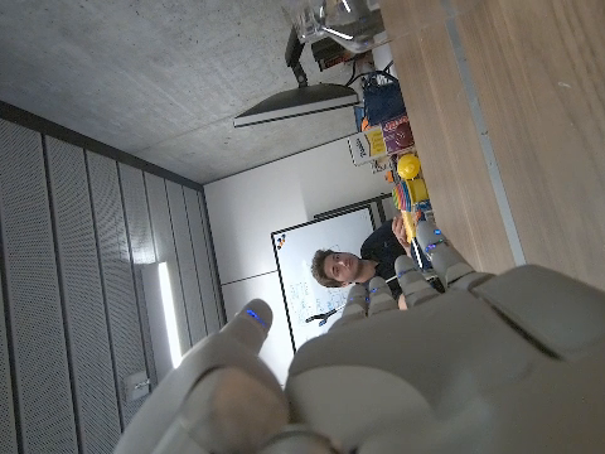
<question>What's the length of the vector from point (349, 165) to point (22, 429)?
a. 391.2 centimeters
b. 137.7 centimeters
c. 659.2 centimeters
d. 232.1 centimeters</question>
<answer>d</answer>
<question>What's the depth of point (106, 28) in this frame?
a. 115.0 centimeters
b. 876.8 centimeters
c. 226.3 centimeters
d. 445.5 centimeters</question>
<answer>a</answer>
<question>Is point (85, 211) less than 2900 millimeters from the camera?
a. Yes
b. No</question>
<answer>a</answer>
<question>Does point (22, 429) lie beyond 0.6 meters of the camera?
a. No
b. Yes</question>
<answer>b</answer>
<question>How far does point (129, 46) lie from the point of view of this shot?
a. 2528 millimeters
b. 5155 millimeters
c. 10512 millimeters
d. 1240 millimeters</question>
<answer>d</answer>
